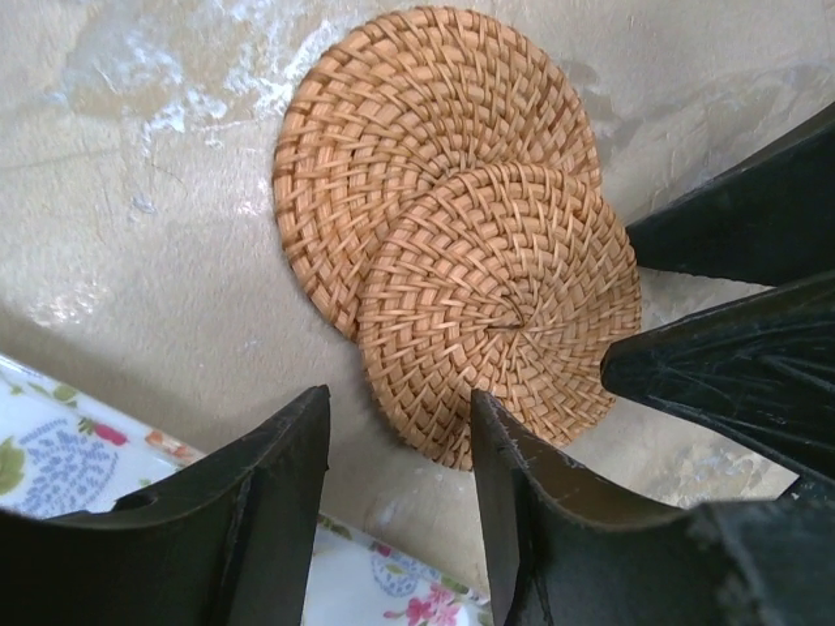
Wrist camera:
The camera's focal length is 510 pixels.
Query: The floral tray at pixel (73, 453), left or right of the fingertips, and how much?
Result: 82 mm to the left, approximately.
